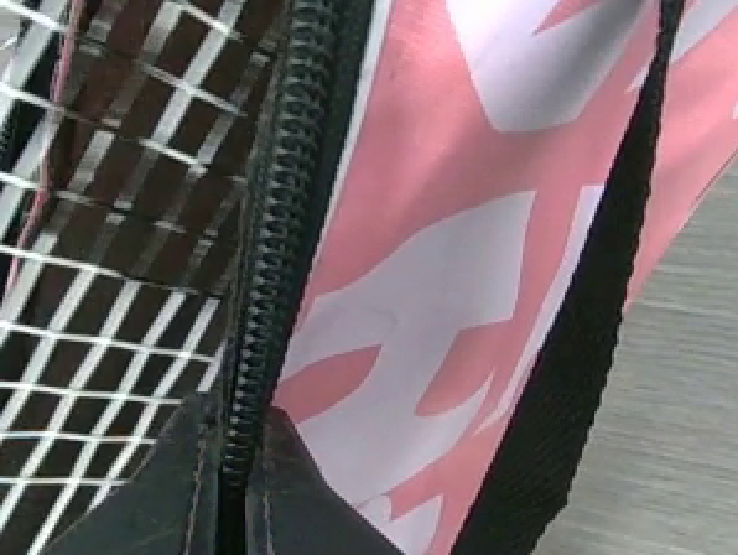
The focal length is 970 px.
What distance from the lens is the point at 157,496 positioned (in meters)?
0.10

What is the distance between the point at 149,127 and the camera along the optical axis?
6.75 inches

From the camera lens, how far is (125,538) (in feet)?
0.29

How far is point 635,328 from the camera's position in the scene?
36.8cm

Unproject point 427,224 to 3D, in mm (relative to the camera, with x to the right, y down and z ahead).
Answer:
(9, -8, 153)

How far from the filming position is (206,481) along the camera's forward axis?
0.11 metres

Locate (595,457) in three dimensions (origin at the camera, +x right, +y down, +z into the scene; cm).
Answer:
(8.1, 6.6, 36.3)

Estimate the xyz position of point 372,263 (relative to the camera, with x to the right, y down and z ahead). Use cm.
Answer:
(0.0, -0.2, 14.9)

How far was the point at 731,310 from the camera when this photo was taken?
359 millimetres

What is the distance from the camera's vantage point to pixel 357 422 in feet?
0.56

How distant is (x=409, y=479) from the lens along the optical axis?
0.20 meters

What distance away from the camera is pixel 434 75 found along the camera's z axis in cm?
13.7
